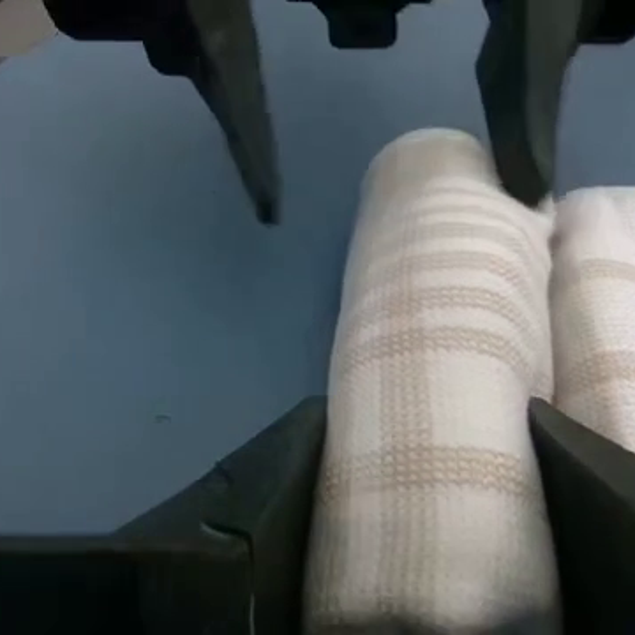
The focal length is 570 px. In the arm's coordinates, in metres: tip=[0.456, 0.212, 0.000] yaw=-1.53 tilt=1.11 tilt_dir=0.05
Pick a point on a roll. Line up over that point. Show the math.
Roll: pixel (433, 381)
Going straight down, the gripper lands at: (424, 417)
Offset right in the picture ≈ -0.001 m
Offset up in the picture ≈ -0.007 m, ignoring height (the point only appears above the landing spot because of the viewpoint)
Picture right, in the arm's axes = (cos(yaw), sin(yaw)) = (cos(-1.53), sin(-1.53)) = (0.041, -0.999)
Picture up, in the arm's axes = (-sin(yaw), cos(yaw)) = (0.999, 0.041)
Move = offset right × picture right + offset up × picture up = -0.001 × (0.041, -0.999) + (-0.007) × (0.999, 0.041) = (-0.007, 0.001) m
Target = tip + move = (0.456, 0.212) + (-0.007, 0.001) = (0.449, 0.213) m
Length of the move = √((-0.007)² + 0.001²) = 0.007 m
Already lined up (within 0.02 m)? 0.007 < 0.02, so yes
